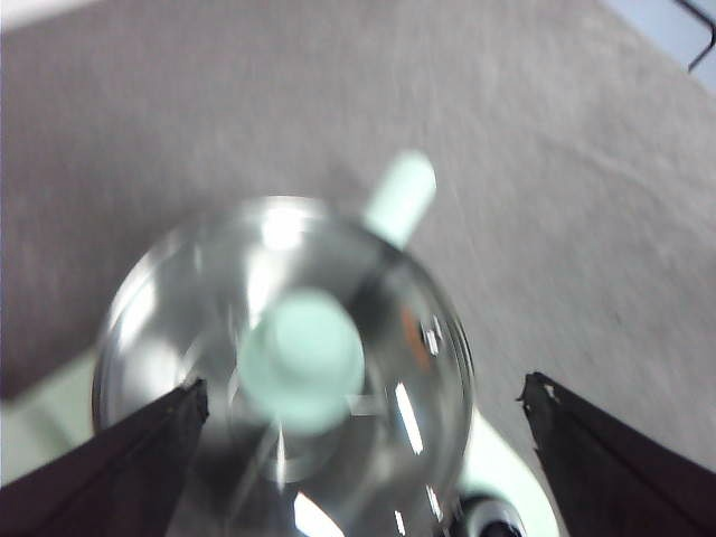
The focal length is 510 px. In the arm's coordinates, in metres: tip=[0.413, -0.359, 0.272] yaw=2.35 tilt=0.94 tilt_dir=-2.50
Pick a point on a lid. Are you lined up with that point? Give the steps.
Lid: at (369, 467)
Spot straight below the gripper: (318, 489)
Offset right in the image ≈ 0.023 m
Offset up in the image ≈ 0.009 m
Image right, in the arm's axes = (cos(yaw), sin(yaw)) = (cos(2.35), sin(2.35)) = (-0.703, 0.711)
Image up, in the arm's axes = (-sin(yaw), cos(yaw)) = (-0.711, -0.703)
Move = offset right × image right + offset up × image up = 0.023 × (-0.703, 0.711) + 0.009 × (-0.711, -0.703) = (-0.023, 0.010) m
Target = tip + move = (0.413, -0.359) + (-0.023, 0.010) = (0.390, -0.349) m
Length of the move = √((-0.023)² + 0.010²) = 0.025 m
Lined up (within 0.02 m)? 0.025 ≥ 0.02, so no
